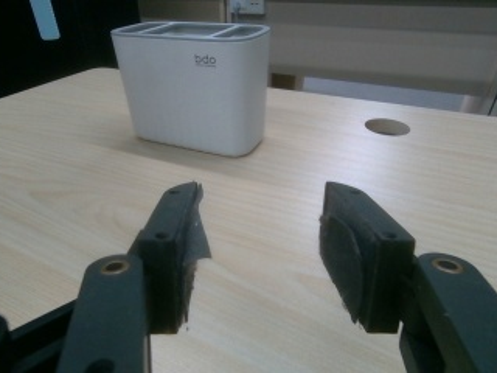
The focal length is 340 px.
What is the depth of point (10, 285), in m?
0.212
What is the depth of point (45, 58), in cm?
113.5
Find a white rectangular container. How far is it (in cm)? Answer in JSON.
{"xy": [193, 64], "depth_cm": 29.4}
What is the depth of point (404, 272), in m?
0.072
